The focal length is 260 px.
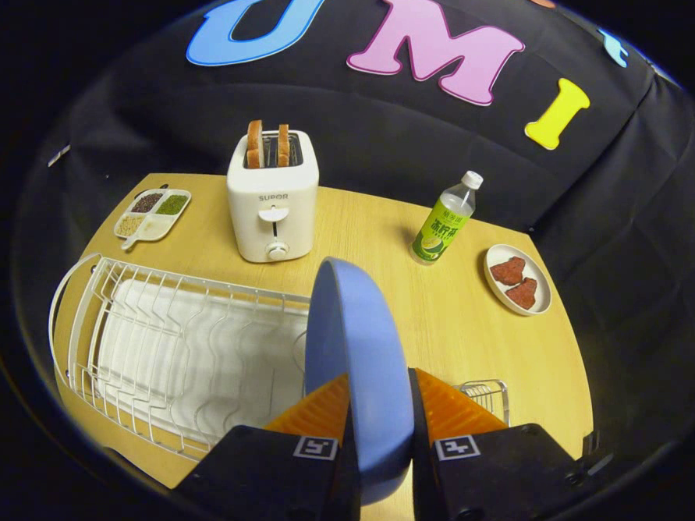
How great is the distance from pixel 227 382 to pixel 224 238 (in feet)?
0.86

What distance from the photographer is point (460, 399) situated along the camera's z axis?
0.289 feet

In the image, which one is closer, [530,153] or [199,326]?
[199,326]

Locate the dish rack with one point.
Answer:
[173,348]

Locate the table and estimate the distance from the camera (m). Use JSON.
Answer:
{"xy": [453, 323], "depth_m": 0.364}

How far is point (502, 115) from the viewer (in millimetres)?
441

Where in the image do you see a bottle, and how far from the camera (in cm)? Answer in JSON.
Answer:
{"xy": [443, 223], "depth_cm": 36.7}

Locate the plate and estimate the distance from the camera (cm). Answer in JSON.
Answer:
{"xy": [357, 355], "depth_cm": 9.3}

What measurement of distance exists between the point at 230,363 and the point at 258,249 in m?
0.18

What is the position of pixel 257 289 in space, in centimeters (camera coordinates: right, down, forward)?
(-10.1, 3.6, 27.1)

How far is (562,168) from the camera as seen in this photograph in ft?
1.81

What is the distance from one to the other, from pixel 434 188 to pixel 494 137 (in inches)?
9.17

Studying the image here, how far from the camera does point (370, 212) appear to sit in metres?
0.51

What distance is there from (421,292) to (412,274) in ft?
0.13

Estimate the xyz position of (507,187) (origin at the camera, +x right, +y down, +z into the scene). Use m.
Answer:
(0.470, -0.264, 0.634)

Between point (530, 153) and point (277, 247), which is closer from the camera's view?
point (277, 247)

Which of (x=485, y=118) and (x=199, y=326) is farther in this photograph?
(x=485, y=118)

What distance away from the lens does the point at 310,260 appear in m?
0.40

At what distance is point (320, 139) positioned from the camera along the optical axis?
51.9 centimetres

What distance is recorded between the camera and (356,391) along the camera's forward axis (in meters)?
0.08

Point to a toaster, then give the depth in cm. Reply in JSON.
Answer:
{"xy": [273, 207], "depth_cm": 29.2}

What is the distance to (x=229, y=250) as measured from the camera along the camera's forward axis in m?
0.38

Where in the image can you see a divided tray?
(152,214)
